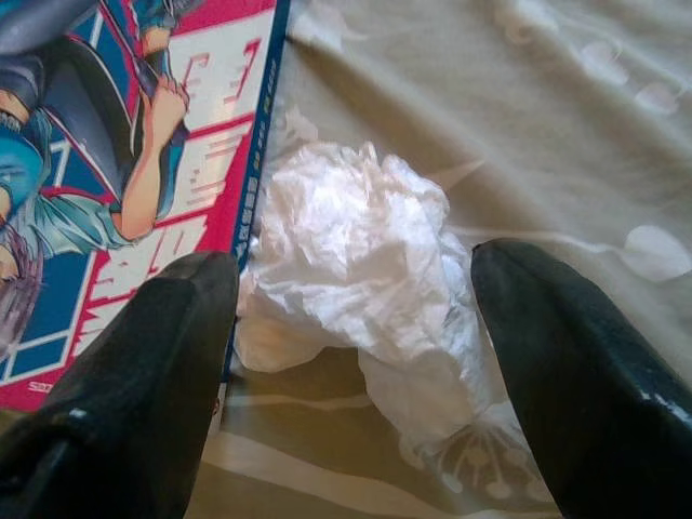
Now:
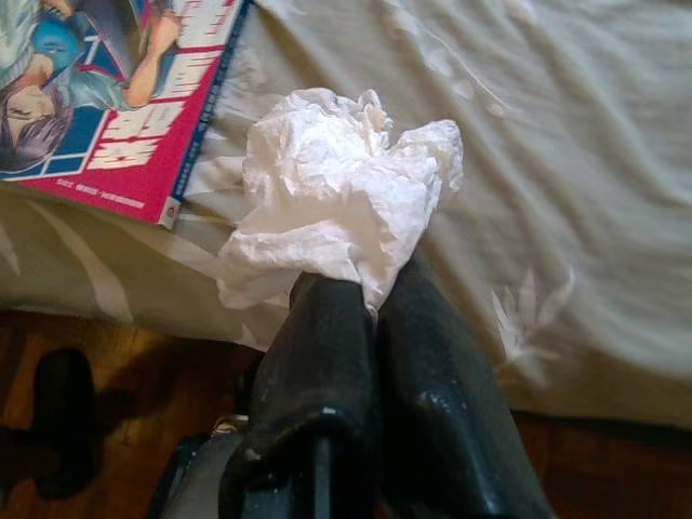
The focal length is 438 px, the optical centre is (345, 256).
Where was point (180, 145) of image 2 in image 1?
hidden
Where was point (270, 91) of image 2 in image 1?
hidden
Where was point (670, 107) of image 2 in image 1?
out of view
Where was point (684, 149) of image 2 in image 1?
out of view
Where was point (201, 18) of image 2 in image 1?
[215, 80]
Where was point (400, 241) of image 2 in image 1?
moved
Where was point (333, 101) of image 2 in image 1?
moved
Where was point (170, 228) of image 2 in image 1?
[219, 422]
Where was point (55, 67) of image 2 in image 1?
[13, 200]
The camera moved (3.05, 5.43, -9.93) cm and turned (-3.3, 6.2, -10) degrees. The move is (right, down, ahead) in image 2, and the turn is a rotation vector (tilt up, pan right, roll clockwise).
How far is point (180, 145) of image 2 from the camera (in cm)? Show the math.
In image 1: hidden, so can't triangulate
Depth ≈ 24.2 cm
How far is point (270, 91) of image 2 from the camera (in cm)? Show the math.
In image 1: hidden, so can't triangulate
Depth ≈ 25.1 cm
